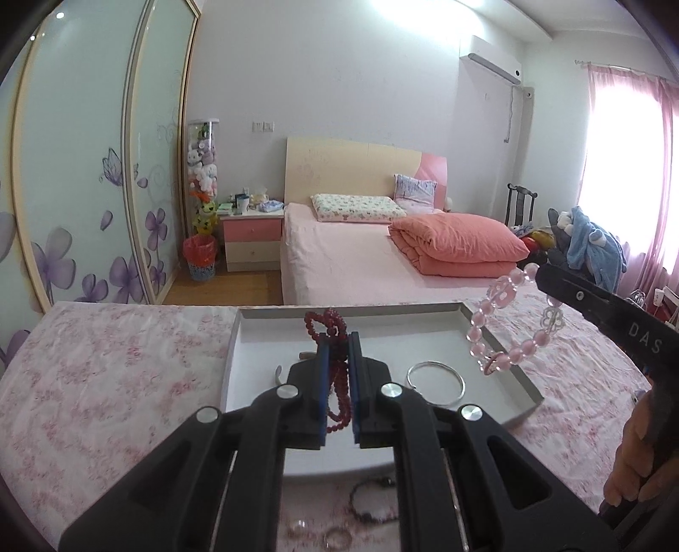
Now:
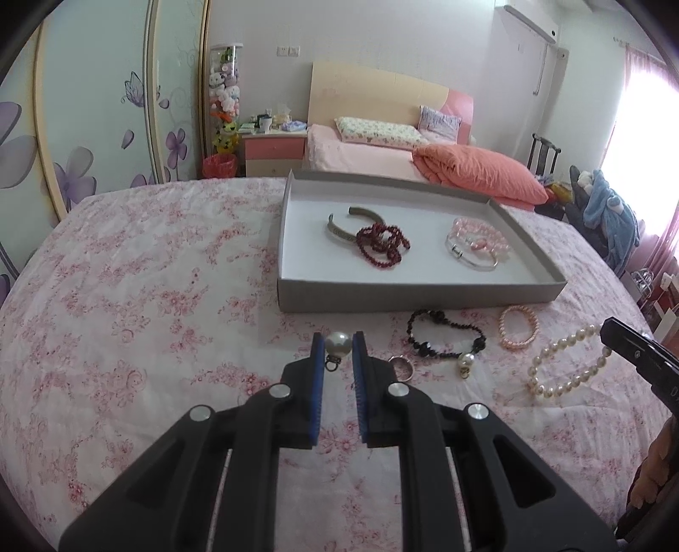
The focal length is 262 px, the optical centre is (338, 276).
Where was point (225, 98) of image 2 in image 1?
[203, 177]
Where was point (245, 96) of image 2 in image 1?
[222, 174]
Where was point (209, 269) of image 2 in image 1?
[163, 428]
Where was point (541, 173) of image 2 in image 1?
[520, 223]
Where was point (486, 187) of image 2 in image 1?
[465, 256]
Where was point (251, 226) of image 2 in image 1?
[201, 377]
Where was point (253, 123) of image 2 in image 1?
[231, 203]
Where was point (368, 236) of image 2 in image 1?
hidden
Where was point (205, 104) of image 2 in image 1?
[184, 182]
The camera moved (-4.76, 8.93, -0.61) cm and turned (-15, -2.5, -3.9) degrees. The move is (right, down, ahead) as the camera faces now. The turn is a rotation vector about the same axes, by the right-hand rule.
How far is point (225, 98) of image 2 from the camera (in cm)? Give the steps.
Match in image 1: (203, 177)
Lens distortion: too large to triangulate
Depth ≈ 143.5 cm
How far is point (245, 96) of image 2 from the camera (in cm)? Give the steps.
Match in image 1: (222, 174)
Lens distortion: too large to triangulate
Depth ≈ 161.5 cm
